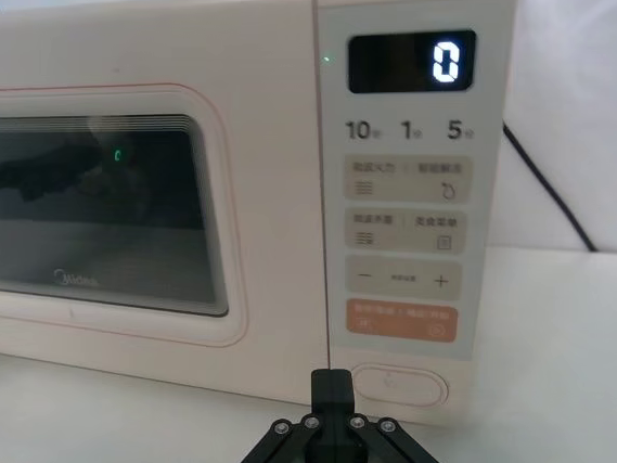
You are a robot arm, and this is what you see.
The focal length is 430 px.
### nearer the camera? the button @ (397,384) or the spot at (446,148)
the spot at (446,148)

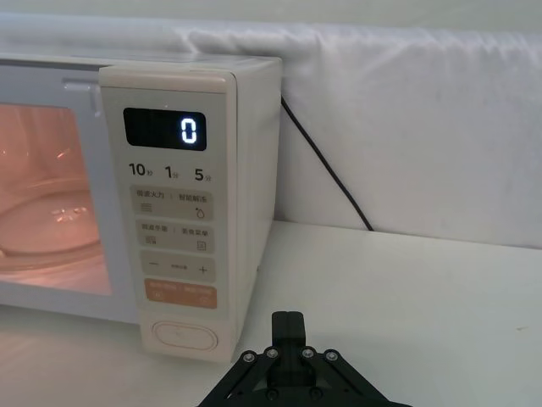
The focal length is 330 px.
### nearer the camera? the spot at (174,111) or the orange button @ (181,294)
the spot at (174,111)

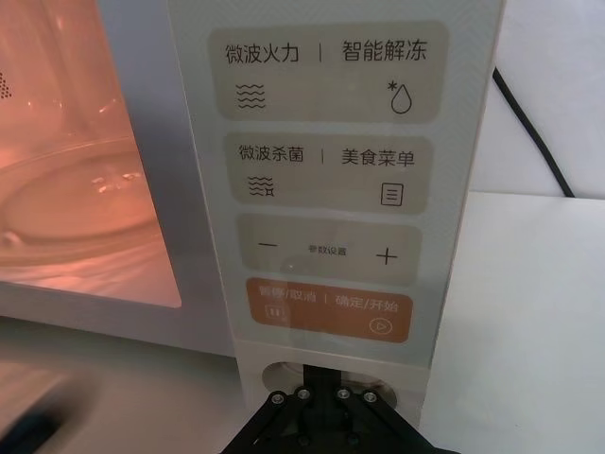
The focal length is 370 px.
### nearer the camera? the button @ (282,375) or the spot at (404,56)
the spot at (404,56)

